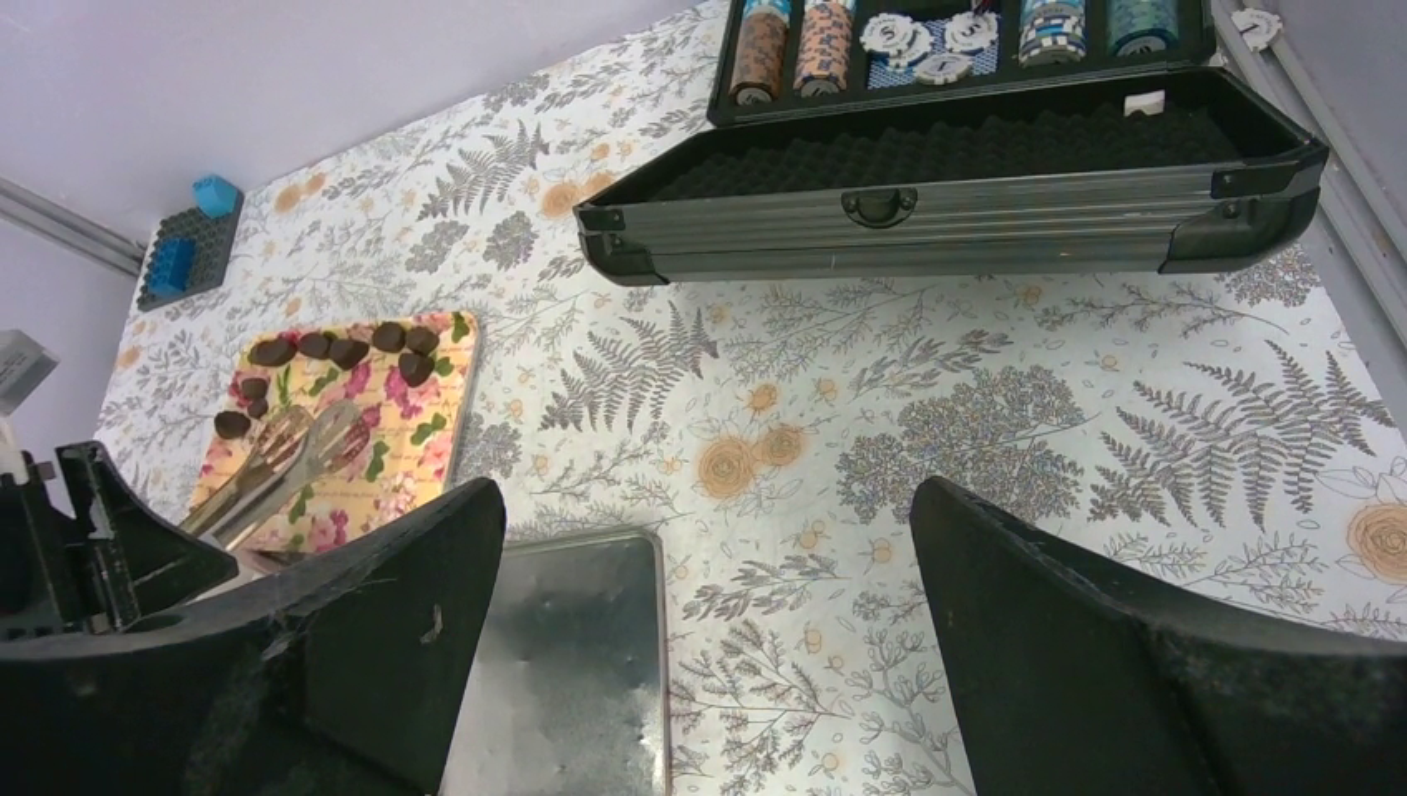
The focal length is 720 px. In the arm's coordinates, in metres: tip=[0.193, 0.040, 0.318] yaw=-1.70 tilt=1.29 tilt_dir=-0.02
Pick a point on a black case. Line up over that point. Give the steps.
Black case: at (866, 156)
Where the gripper would land: (903, 628)
Error right in the image ~ 0.014 m (as if seen from straight overhead; perspective puts the point's pixel left of the landing spot)
Error up in the image ~ 0.290 m
Image right, in the arm's axes = (cos(yaw), sin(yaw)) = (cos(-1.70), sin(-1.70)) = (-0.129, -0.992)
Image up, in the arm's axes = (-sin(yaw), cos(yaw)) = (0.992, -0.129)
Move = error right * image right + error up * image up = 0.014 * (-0.129, -0.992) + 0.290 * (0.992, -0.129) = (0.286, -0.051) m
New position = tip + move = (0.193, 0.040) + (0.286, -0.051) = (0.479, -0.011) m
Length of the move = sqrt(0.286**2 + (-0.051)**2) = 0.291 m
Lined up already (within 0.02 m)? 0.291 >= 0.02, so no
